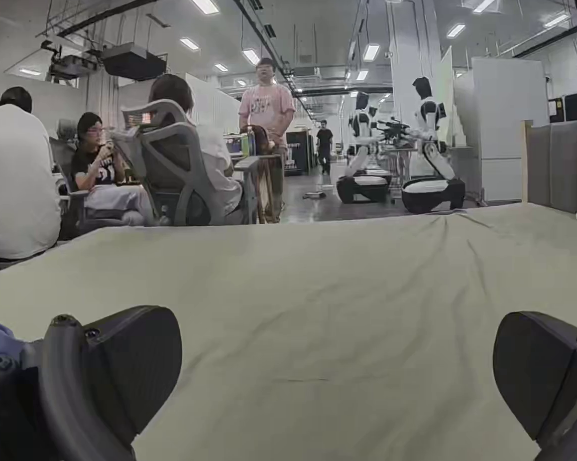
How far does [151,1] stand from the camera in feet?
12.10

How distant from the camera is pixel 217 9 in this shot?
3.85 meters

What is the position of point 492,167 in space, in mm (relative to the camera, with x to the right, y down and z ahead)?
(2300, -640, 2619)

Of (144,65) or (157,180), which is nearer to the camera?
(157,180)

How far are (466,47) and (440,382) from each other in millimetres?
7574

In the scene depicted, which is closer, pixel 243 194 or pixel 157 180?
pixel 157 180

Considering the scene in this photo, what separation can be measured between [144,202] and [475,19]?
770.7 cm

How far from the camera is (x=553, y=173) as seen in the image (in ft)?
2.51

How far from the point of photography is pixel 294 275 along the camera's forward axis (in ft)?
2.14

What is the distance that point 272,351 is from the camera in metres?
0.40

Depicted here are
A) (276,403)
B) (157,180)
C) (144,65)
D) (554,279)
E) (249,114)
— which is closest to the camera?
(276,403)

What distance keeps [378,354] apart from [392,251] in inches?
16.33

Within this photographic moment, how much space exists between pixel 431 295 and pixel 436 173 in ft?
11.10

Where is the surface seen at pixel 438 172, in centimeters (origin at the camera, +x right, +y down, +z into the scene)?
(173.3, -63.3, 294.5)

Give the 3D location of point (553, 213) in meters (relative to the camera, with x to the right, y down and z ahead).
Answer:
(0.970, -0.014, 0.751)

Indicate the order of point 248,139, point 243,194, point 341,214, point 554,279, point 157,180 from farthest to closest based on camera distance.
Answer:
point 341,214, point 248,139, point 243,194, point 157,180, point 554,279

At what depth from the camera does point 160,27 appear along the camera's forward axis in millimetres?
5593

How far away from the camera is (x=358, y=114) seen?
3.55 m

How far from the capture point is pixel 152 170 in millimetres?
1196

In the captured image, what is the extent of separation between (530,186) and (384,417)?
3.997 feet

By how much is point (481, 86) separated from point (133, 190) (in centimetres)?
342.0

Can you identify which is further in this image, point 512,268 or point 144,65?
point 144,65

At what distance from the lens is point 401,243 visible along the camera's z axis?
2.519ft
